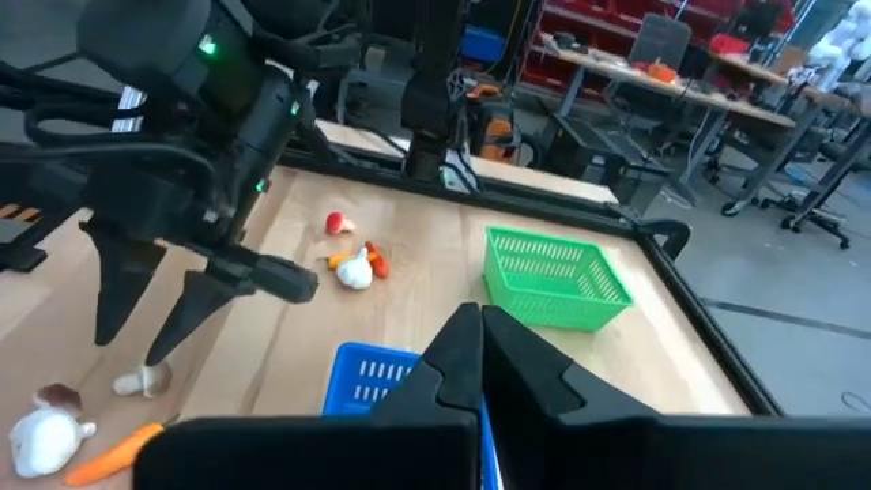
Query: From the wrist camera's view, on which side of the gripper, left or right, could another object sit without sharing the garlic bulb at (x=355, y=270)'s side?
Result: Right.
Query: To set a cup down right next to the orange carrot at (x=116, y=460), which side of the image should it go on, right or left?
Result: Left.
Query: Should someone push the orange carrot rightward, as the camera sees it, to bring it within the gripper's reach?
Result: Yes.
